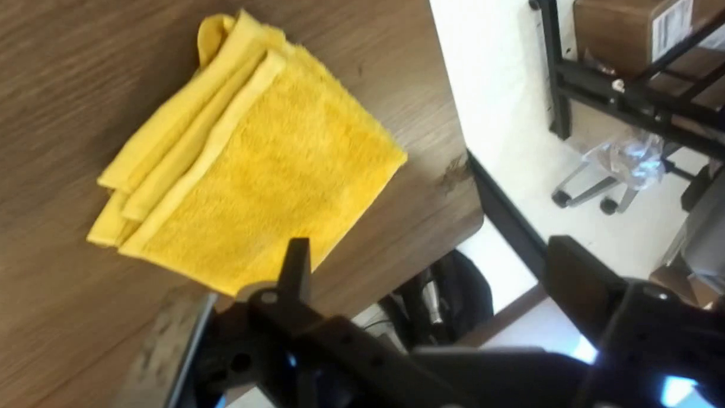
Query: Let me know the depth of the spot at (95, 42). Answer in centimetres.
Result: 23.5 centimetres
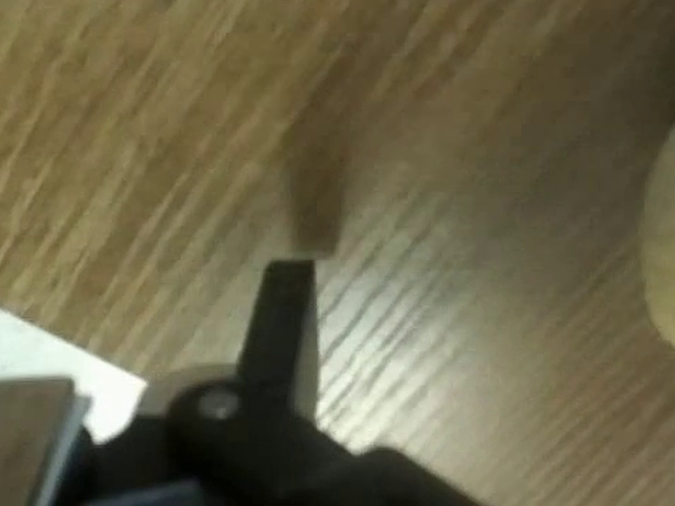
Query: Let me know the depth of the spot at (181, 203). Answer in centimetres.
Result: 16.8 centimetres
